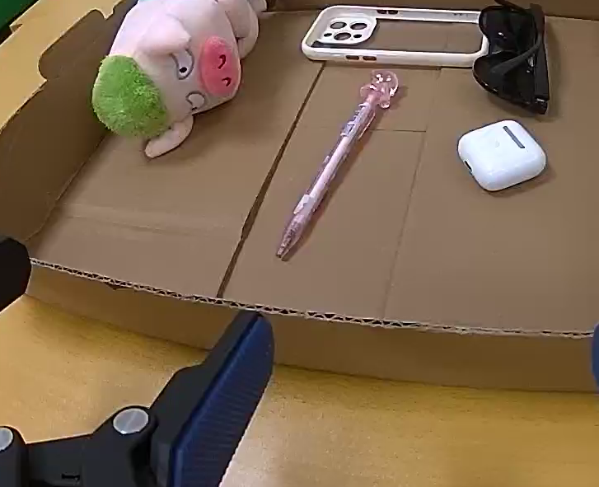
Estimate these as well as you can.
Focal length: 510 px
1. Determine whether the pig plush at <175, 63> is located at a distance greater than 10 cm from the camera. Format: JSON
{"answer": true}
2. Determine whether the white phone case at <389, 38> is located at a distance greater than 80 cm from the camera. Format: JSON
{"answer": false}
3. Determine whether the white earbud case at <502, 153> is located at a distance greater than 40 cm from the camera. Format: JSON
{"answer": false}
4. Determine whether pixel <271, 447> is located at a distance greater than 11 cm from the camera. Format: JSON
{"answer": true}
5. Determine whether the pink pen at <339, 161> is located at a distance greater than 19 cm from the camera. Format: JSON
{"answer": true}
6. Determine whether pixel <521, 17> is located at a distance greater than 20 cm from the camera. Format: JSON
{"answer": true}
